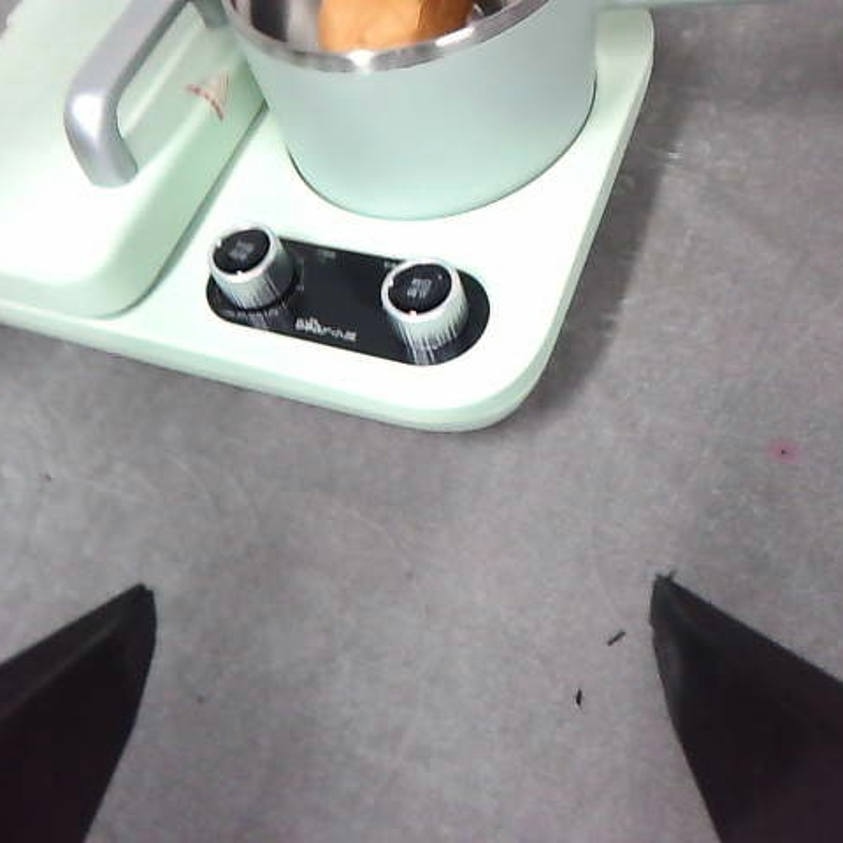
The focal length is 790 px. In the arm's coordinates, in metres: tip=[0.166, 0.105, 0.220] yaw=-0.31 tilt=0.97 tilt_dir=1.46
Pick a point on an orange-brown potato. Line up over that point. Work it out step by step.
Orange-brown potato: pixel (339, 36)
Spot straight below the gripper: (555, 794)
Gap right in the picture ≈ -0.043 m
Gap up in the picture ≈ 0.257 m
Picture right, in the arm's axes = (cos(yaw), sin(yaw)) = (cos(-0.31), sin(-0.31)) = (0.952, -0.305)
Picture up, in the arm's axes = (-sin(yaw), cos(yaw)) = (0.305, 0.952)
Move = gap right · picture right + gap up · picture up = -0.043 · (0.952, -0.305) + 0.257 · (0.305, 0.952) = (0.037, 0.258) m
Goal = tip + move = (0.166, 0.105) + (0.037, 0.258) = (0.203, 0.363) m
Distance to move = √(0.037² + 0.258²) = 0.261 m
Lined up already (within 0.02 m)? 0.261 ≥ 0.02, so no
